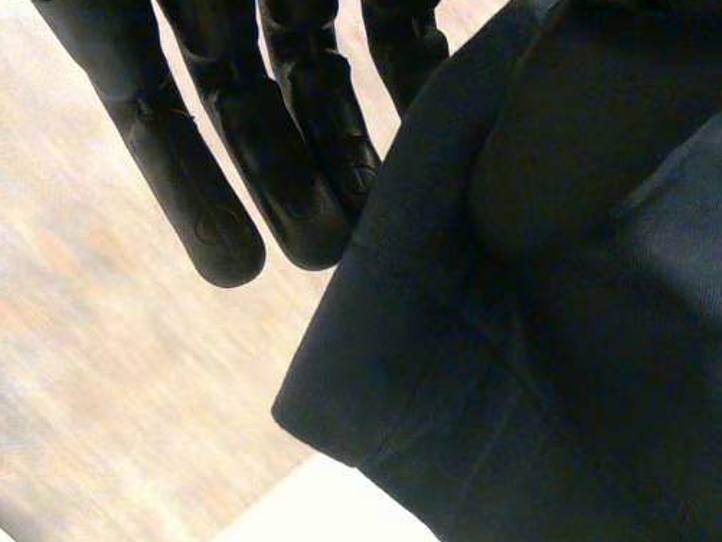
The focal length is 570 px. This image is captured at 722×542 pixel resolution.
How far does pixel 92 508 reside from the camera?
0.745 metres

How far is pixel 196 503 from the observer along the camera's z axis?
779 mm

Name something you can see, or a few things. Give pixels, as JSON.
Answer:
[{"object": "garment", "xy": [594, 300]}]

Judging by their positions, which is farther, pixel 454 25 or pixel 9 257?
pixel 454 25

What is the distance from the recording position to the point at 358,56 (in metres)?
0.776

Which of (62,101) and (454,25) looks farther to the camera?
(454,25)

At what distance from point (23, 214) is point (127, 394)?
10.11 inches

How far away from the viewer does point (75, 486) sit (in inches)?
29.03

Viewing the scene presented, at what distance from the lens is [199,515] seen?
78.1 cm

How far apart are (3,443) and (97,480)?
12.1cm

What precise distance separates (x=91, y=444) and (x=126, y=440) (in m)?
0.042

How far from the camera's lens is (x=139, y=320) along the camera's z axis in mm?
737

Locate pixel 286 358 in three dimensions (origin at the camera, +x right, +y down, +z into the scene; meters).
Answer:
(-0.104, 0.122, 0.792)

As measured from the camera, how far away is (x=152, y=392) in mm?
750

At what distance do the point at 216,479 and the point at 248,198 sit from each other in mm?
388

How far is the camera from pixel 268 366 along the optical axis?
0.786m

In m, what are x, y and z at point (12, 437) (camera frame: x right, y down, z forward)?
(-0.434, 0.208, 0.712)
